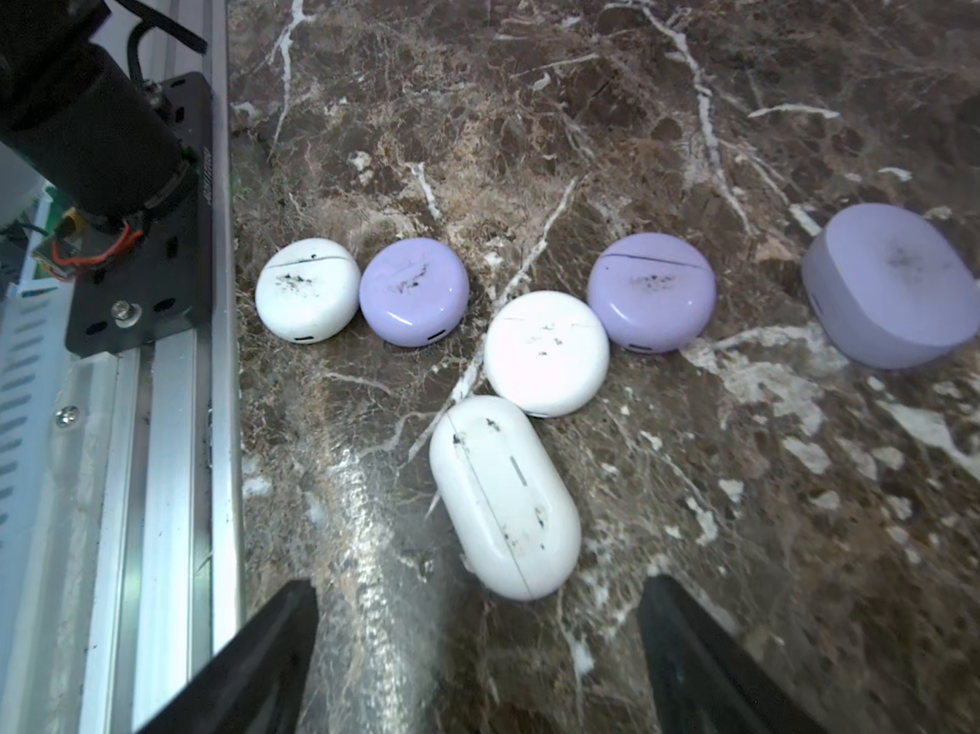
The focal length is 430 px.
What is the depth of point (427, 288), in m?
0.181
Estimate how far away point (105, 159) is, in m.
0.206
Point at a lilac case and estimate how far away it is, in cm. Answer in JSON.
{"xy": [412, 283], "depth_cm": 18.3}
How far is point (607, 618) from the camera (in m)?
0.142
